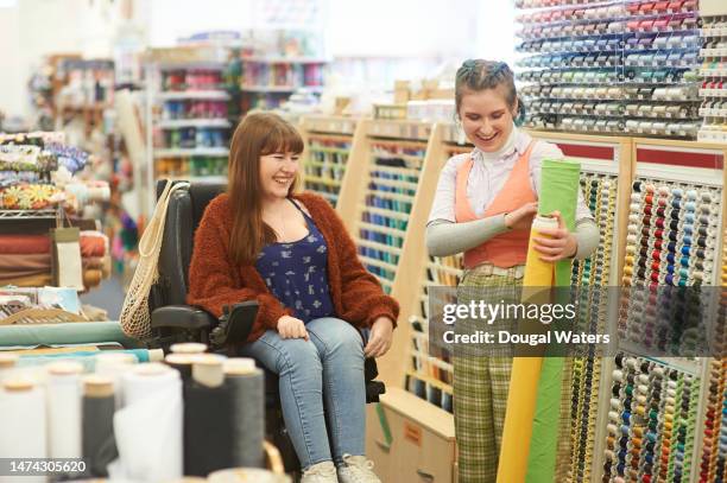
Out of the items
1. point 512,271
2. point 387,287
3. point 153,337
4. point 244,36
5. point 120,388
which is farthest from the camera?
point 244,36

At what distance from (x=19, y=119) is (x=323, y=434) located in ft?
42.6

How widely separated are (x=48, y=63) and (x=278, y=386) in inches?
523

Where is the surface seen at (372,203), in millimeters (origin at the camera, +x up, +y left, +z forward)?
(205, -48, 6117)

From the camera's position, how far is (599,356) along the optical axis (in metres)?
4.03

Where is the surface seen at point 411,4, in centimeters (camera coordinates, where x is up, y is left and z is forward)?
(237, -48, 1127)

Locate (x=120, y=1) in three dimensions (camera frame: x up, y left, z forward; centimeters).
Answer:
(323, 327, 1525)

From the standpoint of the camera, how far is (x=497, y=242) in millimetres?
3406

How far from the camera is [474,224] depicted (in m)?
3.31

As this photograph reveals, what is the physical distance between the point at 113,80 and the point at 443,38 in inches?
161

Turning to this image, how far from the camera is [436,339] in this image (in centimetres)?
491

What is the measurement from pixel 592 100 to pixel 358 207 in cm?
216

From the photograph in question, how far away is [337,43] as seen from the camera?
37.9ft

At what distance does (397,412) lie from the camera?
4914 mm

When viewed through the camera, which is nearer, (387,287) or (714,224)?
(714,224)

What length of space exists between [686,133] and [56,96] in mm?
12186

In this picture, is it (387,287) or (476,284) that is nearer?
(476,284)

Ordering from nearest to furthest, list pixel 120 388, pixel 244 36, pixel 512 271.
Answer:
1. pixel 120 388
2. pixel 512 271
3. pixel 244 36

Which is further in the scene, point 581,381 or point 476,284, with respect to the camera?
point 581,381

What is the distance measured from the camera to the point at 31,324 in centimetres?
391

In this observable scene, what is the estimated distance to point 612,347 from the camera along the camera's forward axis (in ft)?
13.1

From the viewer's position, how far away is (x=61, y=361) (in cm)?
234

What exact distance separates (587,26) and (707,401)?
1478 millimetres
